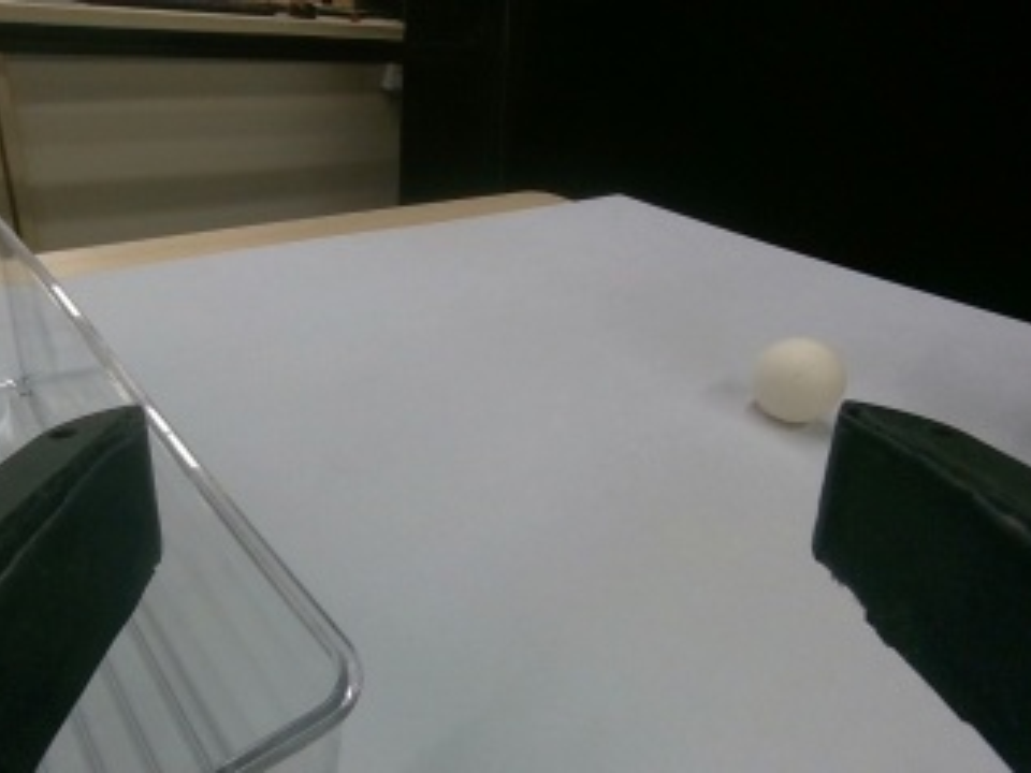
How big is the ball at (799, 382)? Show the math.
Physical span ≈ 4.0 cm
Opposite edges: (799, 339), (799, 426)
Span in pixels = 426 − 339 = 87 px
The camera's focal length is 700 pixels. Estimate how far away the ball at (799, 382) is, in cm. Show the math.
Distance from the camera = focal length × physical span ÷ span in pixels = 700 × 4.0 ÷ 87 = 32.2 cm
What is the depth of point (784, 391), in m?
0.315
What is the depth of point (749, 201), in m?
0.962
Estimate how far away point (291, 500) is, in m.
0.251
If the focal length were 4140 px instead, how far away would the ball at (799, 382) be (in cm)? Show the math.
Distance from the camera = focal length × physical span ÷ span in pixels = 4140 × 4.0 ÷ 87 = 190.3 cm
